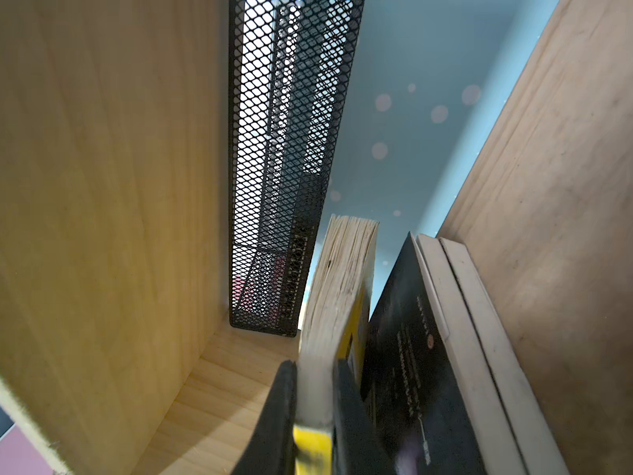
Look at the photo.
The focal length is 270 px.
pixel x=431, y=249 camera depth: 0.18 meters
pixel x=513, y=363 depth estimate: 0.12 meters
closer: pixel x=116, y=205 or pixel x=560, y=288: pixel x=560, y=288
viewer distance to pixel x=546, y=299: 0.11 meters
